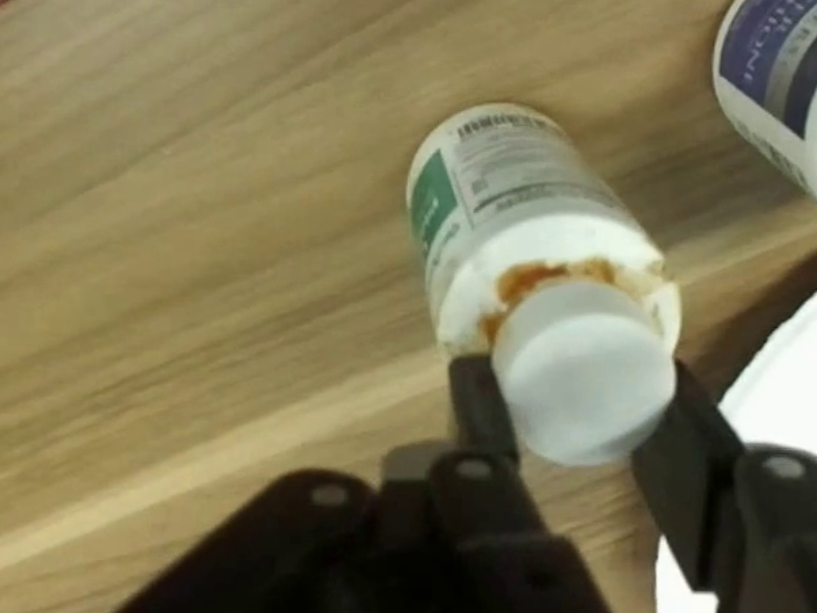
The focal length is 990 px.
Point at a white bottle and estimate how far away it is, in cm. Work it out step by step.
Pixel: (553, 292)
Edges: (454, 355), (628, 211)
Size in the image = √((628 - 454)² + (355 - 211)²) = 226 px
Physical size ≈ 3.9 cm
Depth = focal length · physical size / size in the image = 990 · 3.9 / 226 = 17.1 cm
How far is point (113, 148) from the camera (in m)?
0.23
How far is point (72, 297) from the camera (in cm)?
24.7
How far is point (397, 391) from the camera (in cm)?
26.1
